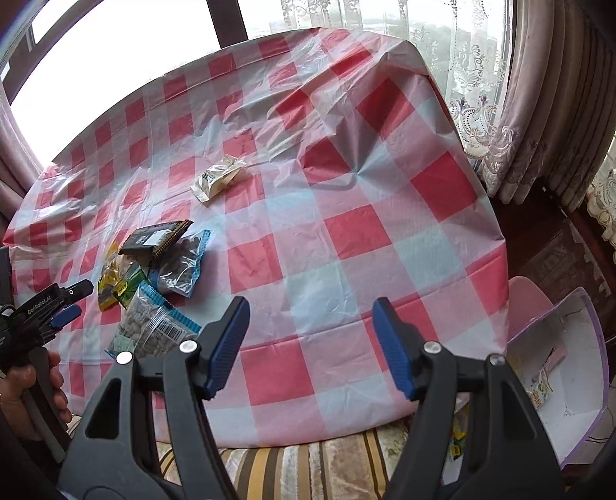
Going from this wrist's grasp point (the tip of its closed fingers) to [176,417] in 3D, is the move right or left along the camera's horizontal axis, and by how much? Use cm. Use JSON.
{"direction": "left", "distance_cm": 3.7}

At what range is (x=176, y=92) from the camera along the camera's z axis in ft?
1.218

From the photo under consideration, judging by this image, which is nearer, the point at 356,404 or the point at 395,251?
the point at 356,404

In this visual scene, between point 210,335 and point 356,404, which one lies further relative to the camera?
point 356,404

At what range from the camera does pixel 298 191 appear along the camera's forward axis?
287mm

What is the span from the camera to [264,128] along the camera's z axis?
0.348 meters

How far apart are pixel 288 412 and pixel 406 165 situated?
261 millimetres

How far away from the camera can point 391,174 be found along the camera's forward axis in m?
0.246

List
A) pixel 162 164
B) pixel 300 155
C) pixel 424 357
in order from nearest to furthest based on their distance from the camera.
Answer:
pixel 424 357
pixel 300 155
pixel 162 164

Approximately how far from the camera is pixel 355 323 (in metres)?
0.191

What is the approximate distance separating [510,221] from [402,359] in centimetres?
137.1

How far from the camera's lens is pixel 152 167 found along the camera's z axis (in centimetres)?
37.4

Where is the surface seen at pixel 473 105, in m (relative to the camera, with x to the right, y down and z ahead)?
(0.649, -0.539, 0.668)

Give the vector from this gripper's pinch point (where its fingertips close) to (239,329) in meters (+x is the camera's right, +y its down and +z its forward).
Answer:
(-0.034, 0.004, -0.030)

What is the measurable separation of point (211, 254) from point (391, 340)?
224 mm

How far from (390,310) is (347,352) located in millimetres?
96

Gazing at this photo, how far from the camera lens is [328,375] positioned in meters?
0.170

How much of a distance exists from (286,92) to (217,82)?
0.179 metres

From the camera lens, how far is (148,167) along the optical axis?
375mm

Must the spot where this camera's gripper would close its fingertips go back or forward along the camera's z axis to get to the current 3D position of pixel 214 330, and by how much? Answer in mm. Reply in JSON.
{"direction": "back", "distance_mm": 43}

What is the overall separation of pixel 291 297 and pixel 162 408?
0.185m

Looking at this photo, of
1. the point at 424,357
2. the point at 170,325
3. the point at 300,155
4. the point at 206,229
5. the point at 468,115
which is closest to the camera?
the point at 424,357

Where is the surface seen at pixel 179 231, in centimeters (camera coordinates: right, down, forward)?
(-14.4, -1.0, 23.1)

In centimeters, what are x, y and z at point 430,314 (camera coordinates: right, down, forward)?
(10.5, 6.6, 18.3)

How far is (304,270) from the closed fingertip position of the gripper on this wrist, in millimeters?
98

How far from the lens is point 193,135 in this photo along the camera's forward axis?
1.240 ft

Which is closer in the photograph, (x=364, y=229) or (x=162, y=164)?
(x=364, y=229)
